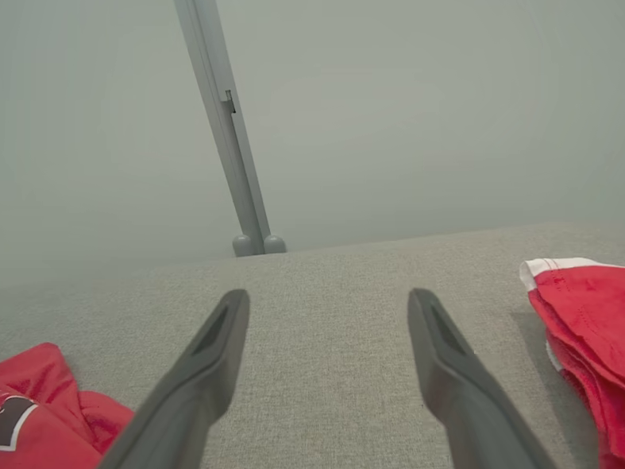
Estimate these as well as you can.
> how far the surface at (385, 427) from the surface at (28, 367)
(in cm) Roughly is fine. Number only.
26
> How far away does the surface at (28, 367) sit from the point where this was shot? (in cm) Roughly is fine. Number only.
28
> Is the surface at (163, 320) more than 20 cm from where the picture was taken?
yes
> Camera-to-surface at (553, 327) range? (in cm) Roughly is fine. Number only.
22
